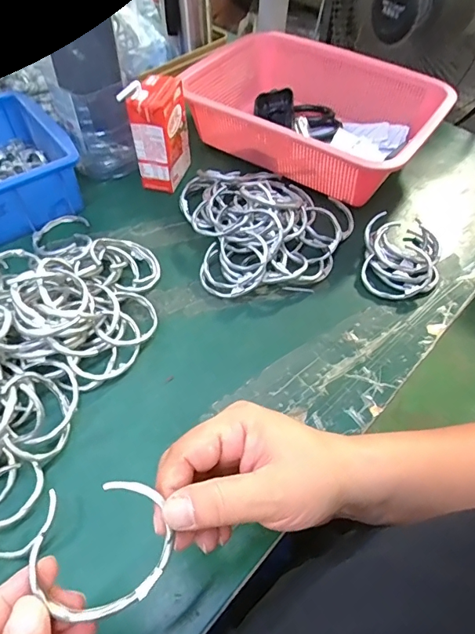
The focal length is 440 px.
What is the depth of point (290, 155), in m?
0.513
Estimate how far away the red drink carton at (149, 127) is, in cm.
50.4
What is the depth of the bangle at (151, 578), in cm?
20.5
